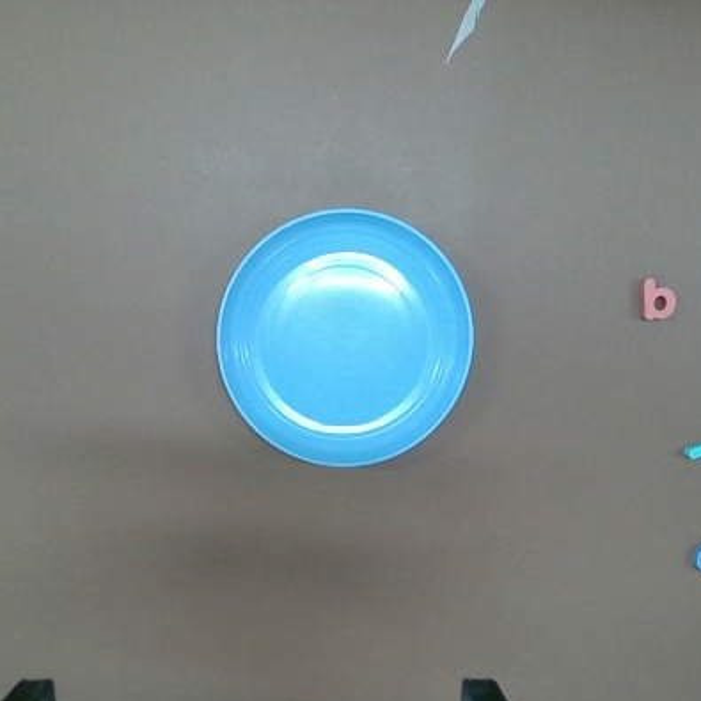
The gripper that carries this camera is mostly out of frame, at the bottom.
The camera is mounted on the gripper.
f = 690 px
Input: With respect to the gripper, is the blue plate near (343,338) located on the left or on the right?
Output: right
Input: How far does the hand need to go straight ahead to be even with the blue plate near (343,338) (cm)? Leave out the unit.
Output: 39.3
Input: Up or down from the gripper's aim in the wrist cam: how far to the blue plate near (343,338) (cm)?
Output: 10.4 up
